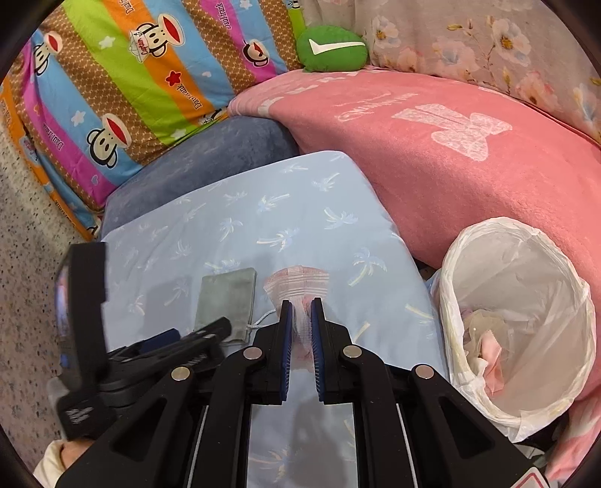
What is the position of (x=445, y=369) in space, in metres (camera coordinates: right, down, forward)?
(0.127, 0.104, 0.158)

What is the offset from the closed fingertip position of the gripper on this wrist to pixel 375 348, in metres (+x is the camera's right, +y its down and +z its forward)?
(0.066, 0.051, 0.062)

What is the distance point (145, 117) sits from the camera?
2.104 ft

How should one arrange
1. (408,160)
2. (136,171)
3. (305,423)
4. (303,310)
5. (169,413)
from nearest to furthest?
(169,413) → (303,310) → (305,423) → (408,160) → (136,171)

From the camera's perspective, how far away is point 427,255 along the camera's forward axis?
40.0cm

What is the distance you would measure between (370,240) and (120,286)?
1.437ft

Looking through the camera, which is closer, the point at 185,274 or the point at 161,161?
the point at 185,274

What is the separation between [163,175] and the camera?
0.63 m

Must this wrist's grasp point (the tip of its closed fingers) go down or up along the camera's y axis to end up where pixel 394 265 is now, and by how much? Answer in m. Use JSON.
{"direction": "up", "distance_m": 0.022}

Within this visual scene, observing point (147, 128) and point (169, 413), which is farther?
point (147, 128)

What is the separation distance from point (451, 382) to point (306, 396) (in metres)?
0.13

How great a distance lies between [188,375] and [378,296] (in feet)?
0.65

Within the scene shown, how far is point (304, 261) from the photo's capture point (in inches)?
10.82

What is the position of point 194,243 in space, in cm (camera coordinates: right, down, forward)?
(-17.3, -1.5, 34.8)

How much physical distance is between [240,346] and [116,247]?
1.502 ft

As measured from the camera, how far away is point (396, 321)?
0.665 ft

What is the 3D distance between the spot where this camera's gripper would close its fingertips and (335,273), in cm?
13.0

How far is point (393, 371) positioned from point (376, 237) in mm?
217

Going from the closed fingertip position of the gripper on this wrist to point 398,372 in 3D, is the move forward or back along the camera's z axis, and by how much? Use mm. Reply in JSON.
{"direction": "back", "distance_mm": 59}

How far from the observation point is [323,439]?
0.492 ft

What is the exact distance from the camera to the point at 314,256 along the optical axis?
27.5 cm

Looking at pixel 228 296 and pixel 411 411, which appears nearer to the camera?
pixel 411 411

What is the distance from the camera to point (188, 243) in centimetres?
35.3

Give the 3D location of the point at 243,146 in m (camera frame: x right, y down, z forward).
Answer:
(-0.180, -0.327, 0.651)

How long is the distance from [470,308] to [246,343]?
14.12 inches

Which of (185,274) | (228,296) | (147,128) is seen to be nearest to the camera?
(228,296)

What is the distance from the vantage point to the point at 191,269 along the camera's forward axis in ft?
1.03
